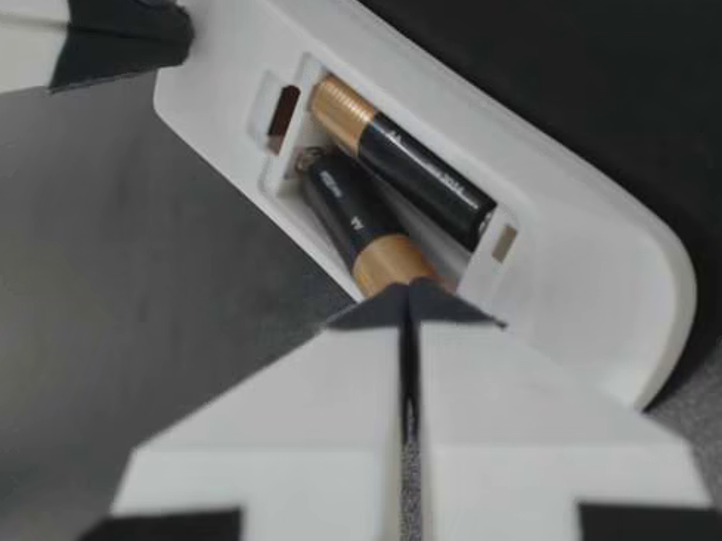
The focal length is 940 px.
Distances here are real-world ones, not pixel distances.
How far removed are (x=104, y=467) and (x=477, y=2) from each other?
0.199 m

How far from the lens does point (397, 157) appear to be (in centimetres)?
17.6

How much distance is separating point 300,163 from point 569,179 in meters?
0.062

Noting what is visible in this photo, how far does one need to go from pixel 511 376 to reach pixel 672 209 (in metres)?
0.091

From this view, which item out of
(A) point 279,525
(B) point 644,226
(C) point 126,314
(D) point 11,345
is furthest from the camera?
(D) point 11,345

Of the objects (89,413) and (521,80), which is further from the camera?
(89,413)

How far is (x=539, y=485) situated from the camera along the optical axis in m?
0.064

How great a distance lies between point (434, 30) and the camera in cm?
19.7

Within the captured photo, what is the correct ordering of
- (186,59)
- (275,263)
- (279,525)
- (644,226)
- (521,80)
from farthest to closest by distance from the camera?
(275,263)
(186,59)
(521,80)
(644,226)
(279,525)

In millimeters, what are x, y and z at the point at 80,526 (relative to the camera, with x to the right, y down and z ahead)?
(-96, 88, 323)

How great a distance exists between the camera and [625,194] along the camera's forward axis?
0.524 feet

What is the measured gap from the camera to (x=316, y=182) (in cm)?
19.1

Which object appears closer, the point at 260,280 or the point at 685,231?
the point at 685,231

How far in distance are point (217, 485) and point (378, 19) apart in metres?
0.147

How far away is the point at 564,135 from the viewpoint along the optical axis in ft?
0.581

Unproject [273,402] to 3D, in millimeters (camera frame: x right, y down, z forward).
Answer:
(-7, 11, 80)

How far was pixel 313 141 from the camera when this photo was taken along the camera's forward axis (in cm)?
19.7

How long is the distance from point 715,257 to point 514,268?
0.114 ft

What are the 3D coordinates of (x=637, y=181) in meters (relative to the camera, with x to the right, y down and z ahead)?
(0.049, -0.016, 0.167)

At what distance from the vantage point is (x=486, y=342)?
0.095 m

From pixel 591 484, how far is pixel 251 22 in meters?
0.152

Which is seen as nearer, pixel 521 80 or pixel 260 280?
pixel 521 80

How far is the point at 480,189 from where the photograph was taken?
6.50 inches
